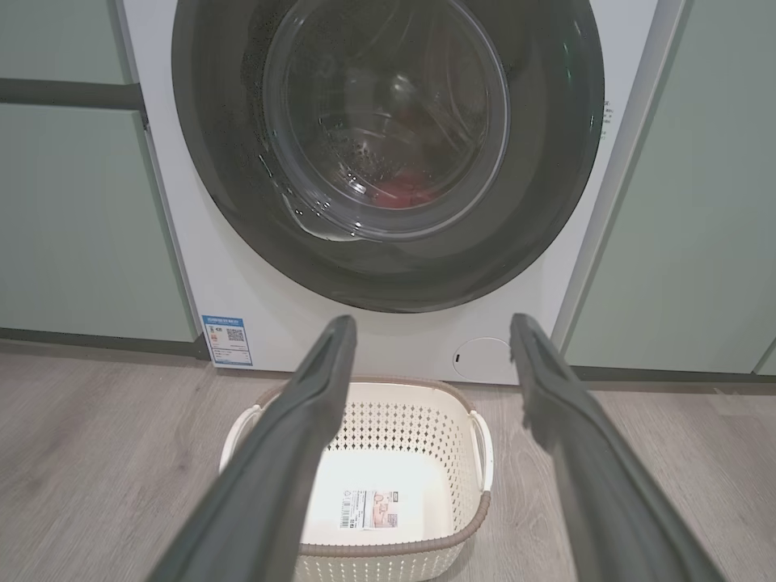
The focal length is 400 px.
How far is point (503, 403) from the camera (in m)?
0.776
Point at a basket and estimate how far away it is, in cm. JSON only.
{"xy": [409, 451], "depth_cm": 63.9}
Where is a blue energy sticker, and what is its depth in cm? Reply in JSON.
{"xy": [225, 330], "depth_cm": 69.6}
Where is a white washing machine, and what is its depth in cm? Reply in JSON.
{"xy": [384, 130], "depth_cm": 53.8}
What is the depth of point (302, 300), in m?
0.658
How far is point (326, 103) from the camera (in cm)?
51.9
